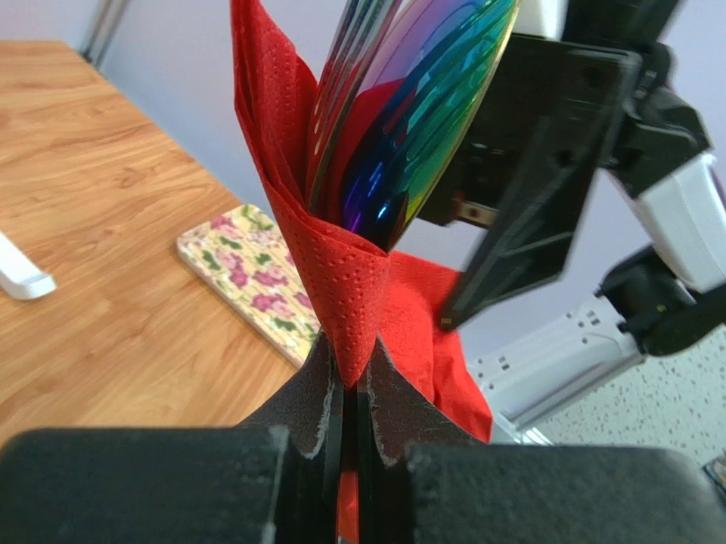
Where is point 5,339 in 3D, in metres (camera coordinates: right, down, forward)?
(-0.319, 0.060, 0.428)

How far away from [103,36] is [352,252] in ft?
3.11

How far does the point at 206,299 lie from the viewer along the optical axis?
0.62 meters

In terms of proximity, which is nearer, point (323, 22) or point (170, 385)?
point (170, 385)

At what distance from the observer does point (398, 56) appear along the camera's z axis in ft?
0.29

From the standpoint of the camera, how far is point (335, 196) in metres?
0.10

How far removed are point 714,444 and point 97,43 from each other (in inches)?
108.67

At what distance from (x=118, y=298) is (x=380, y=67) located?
528 millimetres

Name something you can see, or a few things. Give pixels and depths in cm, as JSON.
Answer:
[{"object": "utensils", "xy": [408, 102], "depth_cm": 9.2}, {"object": "paper napkin", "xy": [340, 283], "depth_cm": 9.4}]

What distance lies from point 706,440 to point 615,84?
266.7cm

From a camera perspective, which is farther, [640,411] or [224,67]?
[640,411]

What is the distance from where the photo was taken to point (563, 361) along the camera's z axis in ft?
1.69

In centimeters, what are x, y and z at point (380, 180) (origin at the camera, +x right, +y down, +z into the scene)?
(0.3, -1.8, 9.8)

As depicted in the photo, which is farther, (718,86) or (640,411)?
(640,411)

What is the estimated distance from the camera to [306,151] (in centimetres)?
10.2

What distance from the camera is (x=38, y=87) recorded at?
2.223ft

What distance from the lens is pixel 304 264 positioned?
0.312 ft

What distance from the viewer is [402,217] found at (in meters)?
0.10
